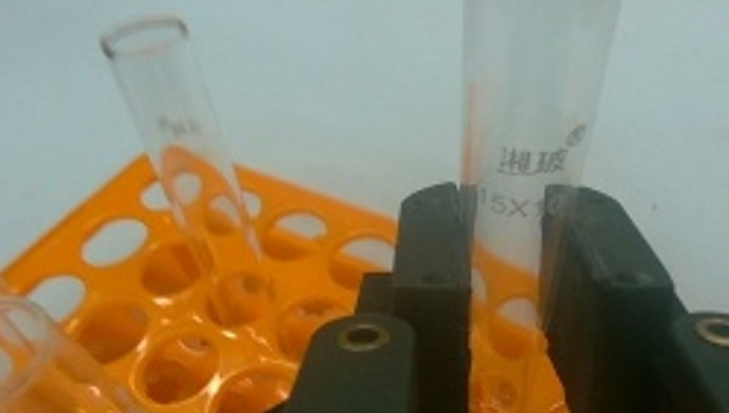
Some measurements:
(1) Who's farther from the camera here, pixel 449,16 or pixel 262,229?
Solution: Pixel 449,16.
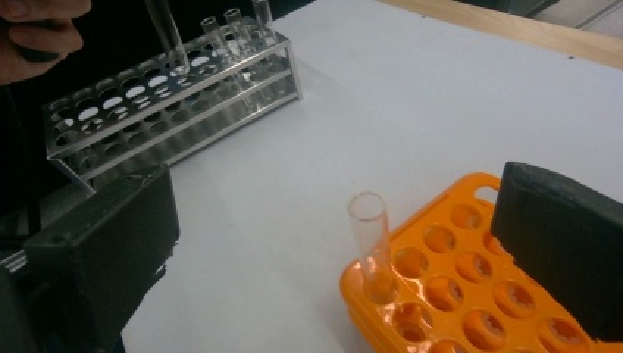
(2) Who's farther from the camera here, the metal rack located at 110,125 or the orange rack located at 454,293?
Solution: The metal rack.
